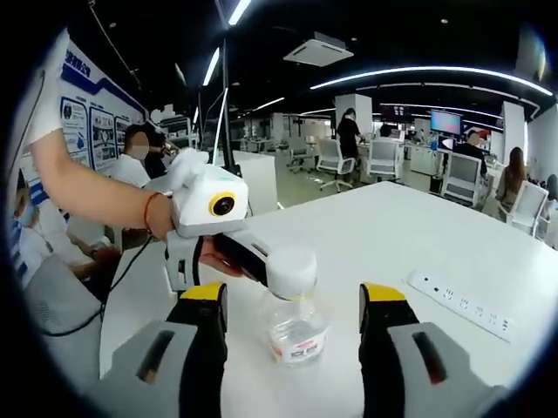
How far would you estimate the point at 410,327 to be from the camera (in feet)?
0.173

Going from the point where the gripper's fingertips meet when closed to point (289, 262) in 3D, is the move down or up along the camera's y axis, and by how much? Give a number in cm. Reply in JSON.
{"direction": "up", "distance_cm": 1.9}

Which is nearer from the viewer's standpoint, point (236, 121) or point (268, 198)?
point (268, 198)

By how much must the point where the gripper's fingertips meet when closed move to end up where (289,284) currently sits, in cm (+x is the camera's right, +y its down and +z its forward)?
(-1.1, -0.8, -2.9)

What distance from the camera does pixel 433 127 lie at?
2.059 metres

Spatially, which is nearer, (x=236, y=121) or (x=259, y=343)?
(x=259, y=343)

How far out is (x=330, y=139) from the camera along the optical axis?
278.6 centimetres

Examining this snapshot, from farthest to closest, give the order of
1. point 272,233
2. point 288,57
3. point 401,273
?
point 288,57 → point 272,233 → point 401,273

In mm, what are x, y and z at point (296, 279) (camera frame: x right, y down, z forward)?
(4, 44, 97)

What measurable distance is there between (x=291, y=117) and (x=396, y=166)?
3.510 meters

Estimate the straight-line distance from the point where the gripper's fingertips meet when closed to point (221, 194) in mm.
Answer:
99

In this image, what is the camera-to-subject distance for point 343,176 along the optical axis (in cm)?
322.3

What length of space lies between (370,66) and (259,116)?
332.8cm

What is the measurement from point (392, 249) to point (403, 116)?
10.912 feet

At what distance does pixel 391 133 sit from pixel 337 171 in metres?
1.382

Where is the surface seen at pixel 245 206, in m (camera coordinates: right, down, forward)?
(-0.045, 0.004, 0.185)

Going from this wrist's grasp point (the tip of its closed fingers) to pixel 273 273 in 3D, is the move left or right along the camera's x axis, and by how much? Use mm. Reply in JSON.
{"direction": "left", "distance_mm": 21}

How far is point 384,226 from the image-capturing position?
46.9 cm

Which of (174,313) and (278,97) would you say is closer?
(174,313)

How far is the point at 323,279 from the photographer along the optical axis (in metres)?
0.313

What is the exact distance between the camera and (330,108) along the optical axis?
200.84 inches

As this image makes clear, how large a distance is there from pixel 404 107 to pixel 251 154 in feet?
9.175

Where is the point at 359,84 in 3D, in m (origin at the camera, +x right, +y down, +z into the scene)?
(2.122, -3.571, 4.439)

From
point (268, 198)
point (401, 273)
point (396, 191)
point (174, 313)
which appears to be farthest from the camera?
point (268, 198)

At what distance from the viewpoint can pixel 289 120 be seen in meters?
4.900

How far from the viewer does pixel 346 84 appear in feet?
14.732

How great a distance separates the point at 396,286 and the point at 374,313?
263 mm
